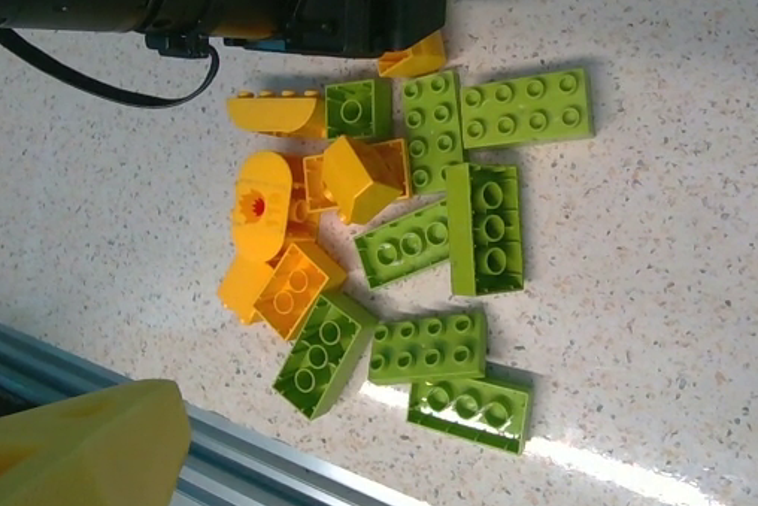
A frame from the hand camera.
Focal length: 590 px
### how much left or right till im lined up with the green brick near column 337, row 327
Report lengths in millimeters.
left: 71 millimeters

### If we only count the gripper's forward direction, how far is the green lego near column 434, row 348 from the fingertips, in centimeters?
16.7 centimeters

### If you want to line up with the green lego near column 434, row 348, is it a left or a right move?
left

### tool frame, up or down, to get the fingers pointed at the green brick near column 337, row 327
down

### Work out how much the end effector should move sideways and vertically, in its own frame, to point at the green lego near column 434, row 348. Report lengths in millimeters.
left: 18 millimeters, down: 134 millimeters

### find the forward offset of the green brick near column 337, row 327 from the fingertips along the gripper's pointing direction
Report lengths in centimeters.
18.3 centimeters

